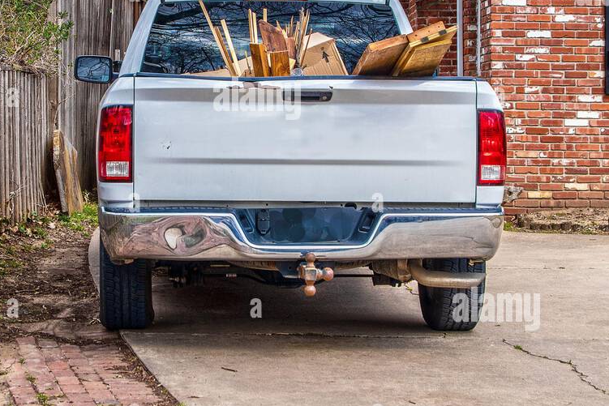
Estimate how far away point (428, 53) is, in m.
5.402
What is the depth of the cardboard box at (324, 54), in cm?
620.7
